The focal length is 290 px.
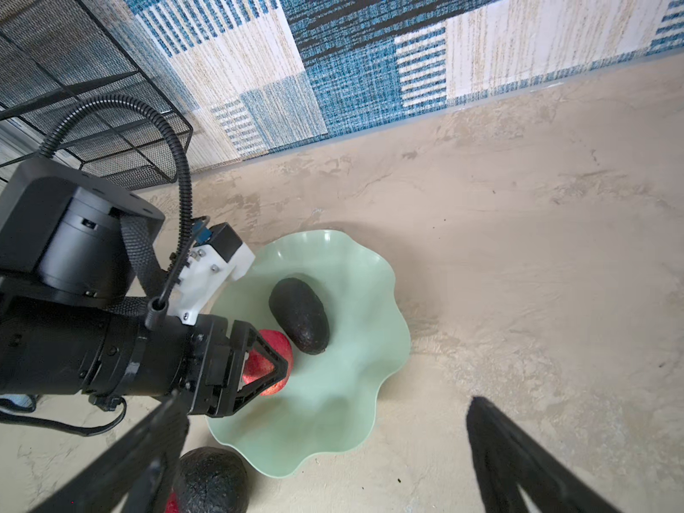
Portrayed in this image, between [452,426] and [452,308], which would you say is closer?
[452,426]

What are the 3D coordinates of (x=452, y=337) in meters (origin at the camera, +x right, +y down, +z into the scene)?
(0.112, 0.078, 0.305)

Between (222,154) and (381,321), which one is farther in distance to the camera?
(222,154)

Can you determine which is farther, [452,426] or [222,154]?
[222,154]

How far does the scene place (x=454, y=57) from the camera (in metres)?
0.436

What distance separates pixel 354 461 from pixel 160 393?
0.184 meters

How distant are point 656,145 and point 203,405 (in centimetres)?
51.4

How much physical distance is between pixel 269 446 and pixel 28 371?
0.181 meters

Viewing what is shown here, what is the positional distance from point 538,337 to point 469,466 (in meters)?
0.127

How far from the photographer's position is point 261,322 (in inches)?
14.12

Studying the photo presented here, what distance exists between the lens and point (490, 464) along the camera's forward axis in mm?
86

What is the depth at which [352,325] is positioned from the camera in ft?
1.108

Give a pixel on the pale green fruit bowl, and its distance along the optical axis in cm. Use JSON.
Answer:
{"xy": [343, 400], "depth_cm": 29.8}

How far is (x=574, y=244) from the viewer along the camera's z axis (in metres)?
0.314

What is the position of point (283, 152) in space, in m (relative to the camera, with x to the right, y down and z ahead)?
(-0.115, -0.190, 0.554)

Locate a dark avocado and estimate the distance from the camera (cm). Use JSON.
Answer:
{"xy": [300, 315], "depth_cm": 31.1}

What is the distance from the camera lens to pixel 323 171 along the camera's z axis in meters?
0.487

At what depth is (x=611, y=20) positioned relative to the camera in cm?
39.3

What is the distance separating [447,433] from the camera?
10.59 inches
